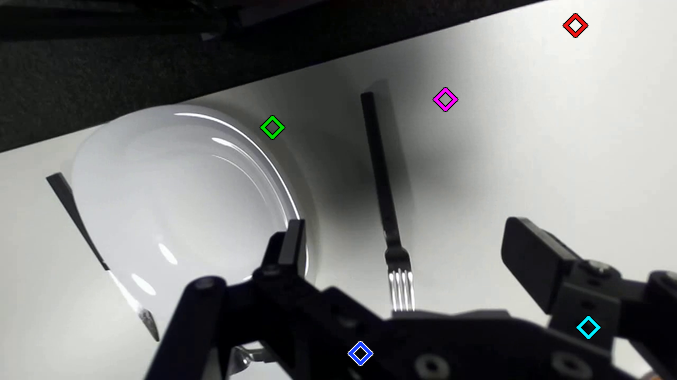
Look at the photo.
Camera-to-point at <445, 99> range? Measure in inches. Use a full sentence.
The camera is separated from the point at <445, 99> by 10 inches.
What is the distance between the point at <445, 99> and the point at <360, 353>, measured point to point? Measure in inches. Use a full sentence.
The point at <445, 99> and the point at <360, 353> sit about 9 inches from each other.
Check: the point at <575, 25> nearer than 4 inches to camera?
nope
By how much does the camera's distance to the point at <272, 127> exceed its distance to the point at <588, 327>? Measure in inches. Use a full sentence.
The difference in camera distance, the point at <272, 127> minus the point at <588, 327>, is 8 inches.
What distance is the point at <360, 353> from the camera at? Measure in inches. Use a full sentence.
In camera coordinates, the point at <360, 353> has a depth of 3 inches.
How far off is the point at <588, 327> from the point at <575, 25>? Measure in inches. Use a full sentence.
The segment joining the point at <575, 25> and the point at <588, 327> has a length of 9 inches.
